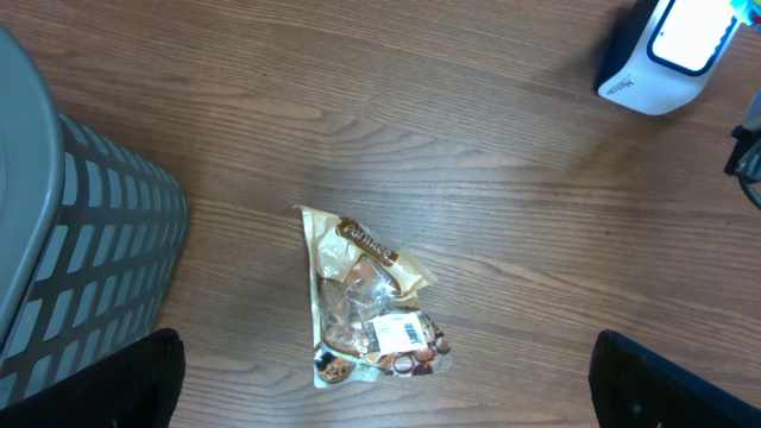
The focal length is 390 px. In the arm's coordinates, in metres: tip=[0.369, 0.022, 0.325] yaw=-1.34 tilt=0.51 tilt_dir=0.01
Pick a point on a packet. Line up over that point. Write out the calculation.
Packet: at (378, 339)
Spot straight below the gripper: (345, 257)
Offset right in the picture ~ 0.037 m
Offset up in the picture ~ -0.089 m
Picture right, in the arm's axes = (cos(yaw), sin(yaw)) = (cos(-1.34), sin(-1.34)) = (0.229, -0.973)
Picture up, in the arm's axes = (-sin(yaw), cos(yaw)) = (0.973, 0.229)
Move = offset right * picture right + offset up * picture up = 0.037 * (0.229, -0.973) + (-0.089) * (0.973, 0.229) = (-0.078, -0.056) m
Goal = tip + move = (0.369, 0.022) + (-0.078, -0.056) = (0.291, -0.034) m
Distance to move = sqrt((-0.078)**2 + (-0.056)**2) = 0.096 m
Lined up before moving (within 0.02 m)? 0.096 >= 0.02, so no
